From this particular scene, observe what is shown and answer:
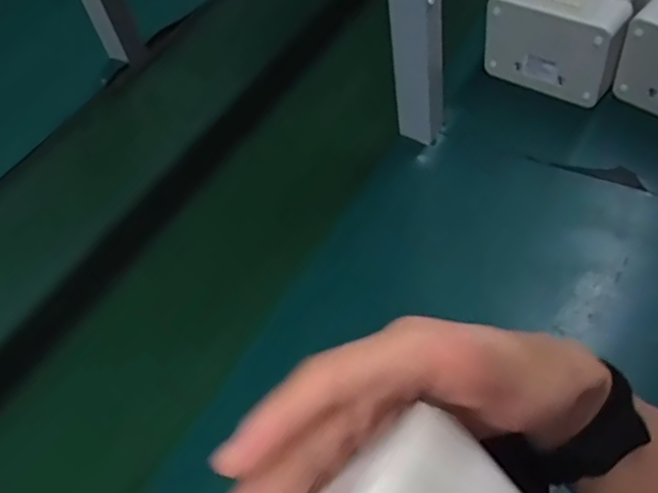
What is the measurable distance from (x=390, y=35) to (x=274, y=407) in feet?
1.57

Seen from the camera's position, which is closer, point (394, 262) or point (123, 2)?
point (394, 262)

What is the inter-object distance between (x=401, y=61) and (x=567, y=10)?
0.18 meters

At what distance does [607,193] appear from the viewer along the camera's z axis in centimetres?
59.0

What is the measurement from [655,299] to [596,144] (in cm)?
27.2

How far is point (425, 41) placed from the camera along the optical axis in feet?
1.89

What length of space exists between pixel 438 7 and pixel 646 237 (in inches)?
11.17

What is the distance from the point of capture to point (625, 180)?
0.59 meters

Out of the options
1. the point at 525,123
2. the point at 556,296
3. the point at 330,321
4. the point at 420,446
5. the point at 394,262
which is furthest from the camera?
the point at 525,123

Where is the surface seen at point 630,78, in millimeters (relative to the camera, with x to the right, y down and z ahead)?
(349, -194, 700)

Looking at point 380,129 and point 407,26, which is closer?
point 407,26

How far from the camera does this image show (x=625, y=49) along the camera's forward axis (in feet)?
2.13

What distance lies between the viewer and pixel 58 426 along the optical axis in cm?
68.4

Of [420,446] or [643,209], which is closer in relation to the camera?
[420,446]

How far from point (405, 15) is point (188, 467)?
1.439 feet

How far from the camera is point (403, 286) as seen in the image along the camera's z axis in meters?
0.60

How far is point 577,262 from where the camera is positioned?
1.794 ft

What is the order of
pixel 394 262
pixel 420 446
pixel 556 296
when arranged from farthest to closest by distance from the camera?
pixel 394 262 > pixel 556 296 > pixel 420 446

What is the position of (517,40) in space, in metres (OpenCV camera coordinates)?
(0.206, -0.225, 0.665)

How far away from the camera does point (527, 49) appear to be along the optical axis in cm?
66.3

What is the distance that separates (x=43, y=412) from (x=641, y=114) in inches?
28.53

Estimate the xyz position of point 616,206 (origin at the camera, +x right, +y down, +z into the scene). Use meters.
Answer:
(0.271, -0.038, 0.571)

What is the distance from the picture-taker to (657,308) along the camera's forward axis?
19.99 inches
